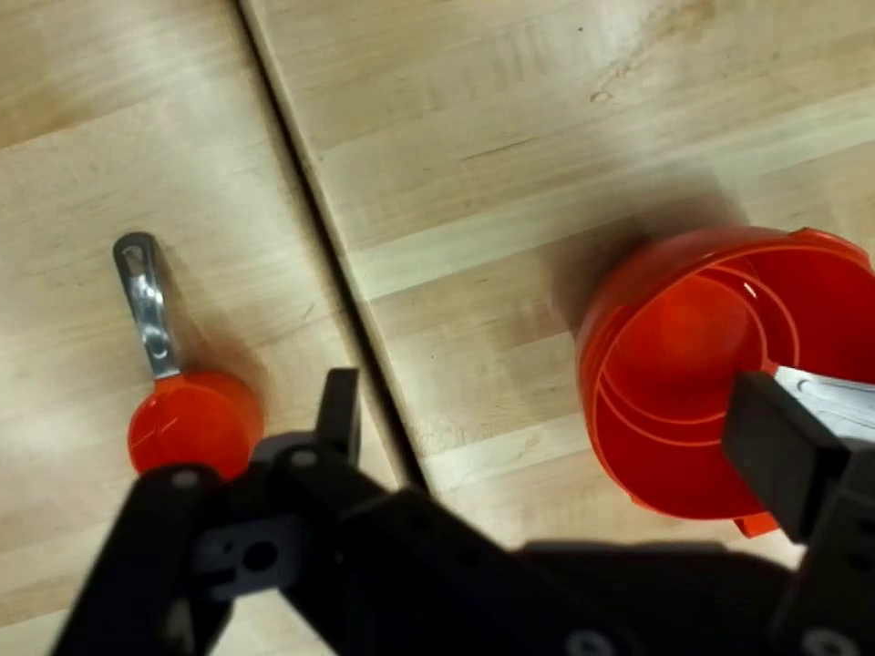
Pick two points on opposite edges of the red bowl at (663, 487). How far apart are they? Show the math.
Real span ≈ 13.6 cm
Opposite edges: (618, 484), (836, 236)
Span in pixels = √((836 - 618)² + (484 - 236)²) = 330 px
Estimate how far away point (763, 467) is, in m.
0.144
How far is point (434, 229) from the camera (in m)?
0.331
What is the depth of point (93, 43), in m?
0.288
